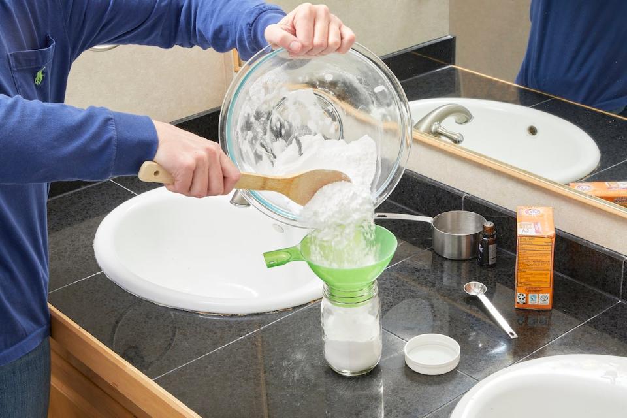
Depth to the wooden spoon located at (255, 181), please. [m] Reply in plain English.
About 1.46 m from the camera.

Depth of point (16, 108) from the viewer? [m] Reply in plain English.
That's 1.35 m.

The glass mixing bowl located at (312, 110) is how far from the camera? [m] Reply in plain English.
About 1.63 m from the camera.

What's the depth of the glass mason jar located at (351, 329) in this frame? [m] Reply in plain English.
About 1.61 m from the camera.

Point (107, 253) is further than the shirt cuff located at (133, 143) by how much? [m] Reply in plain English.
0.55 m.

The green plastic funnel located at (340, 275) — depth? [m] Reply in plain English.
The green plastic funnel located at (340, 275) sits about 1.54 m away.

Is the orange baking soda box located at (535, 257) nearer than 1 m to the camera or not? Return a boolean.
false

